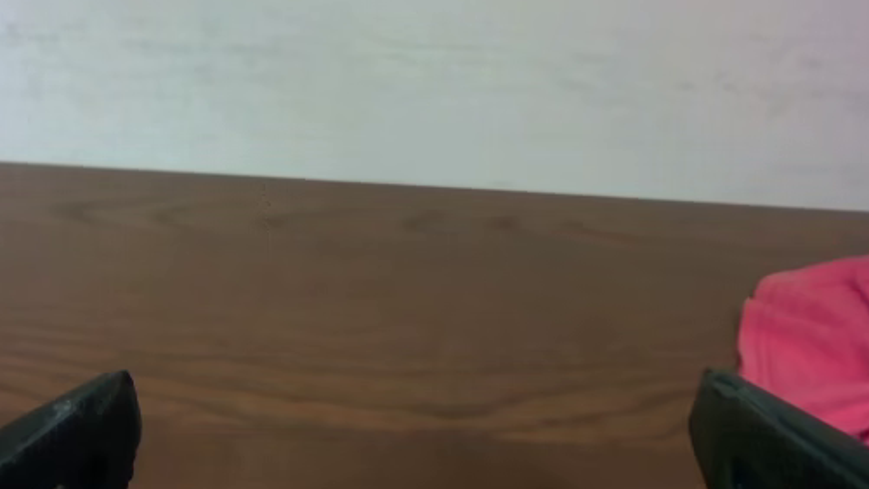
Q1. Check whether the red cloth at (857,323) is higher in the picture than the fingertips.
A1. Yep.

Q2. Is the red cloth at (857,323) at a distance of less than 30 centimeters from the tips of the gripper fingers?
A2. Nope.

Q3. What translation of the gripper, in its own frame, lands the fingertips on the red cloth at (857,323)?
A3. Right: 31.3 centimeters, down: 16.4 centimeters, forward: 25.5 centimeters.

